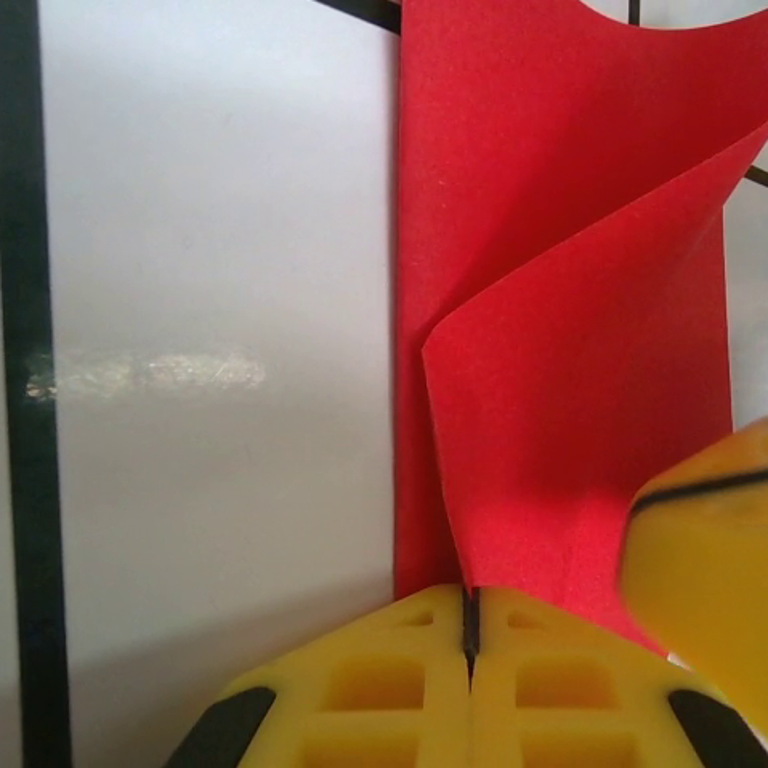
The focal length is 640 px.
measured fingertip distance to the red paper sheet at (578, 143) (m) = 0.08
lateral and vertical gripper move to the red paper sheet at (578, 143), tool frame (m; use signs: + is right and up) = [0.02, 0.06]
